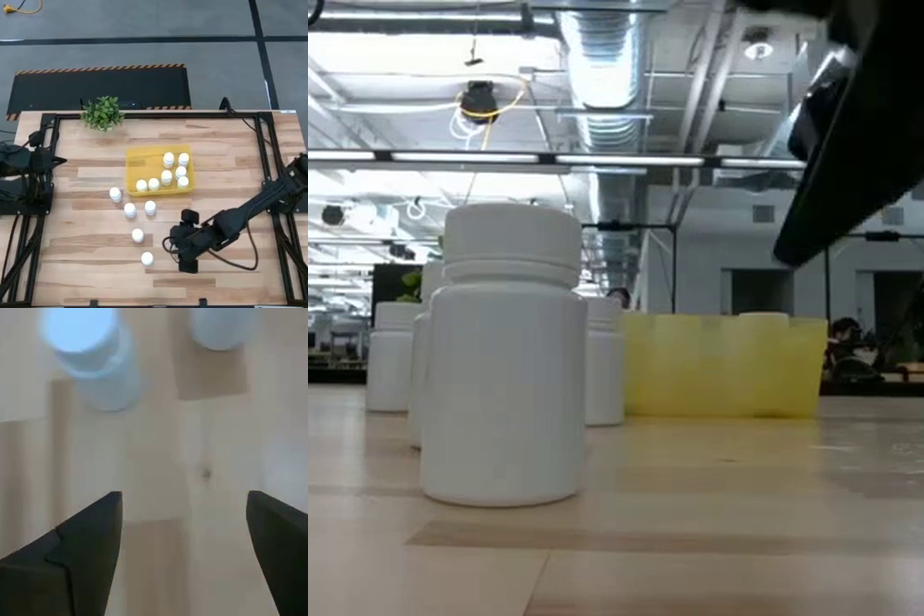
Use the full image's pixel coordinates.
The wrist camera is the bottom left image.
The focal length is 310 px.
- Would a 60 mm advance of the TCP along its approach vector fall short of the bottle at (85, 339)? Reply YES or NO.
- NO
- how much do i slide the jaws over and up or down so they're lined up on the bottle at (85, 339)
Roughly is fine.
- 43 mm to the left, 54 mm up
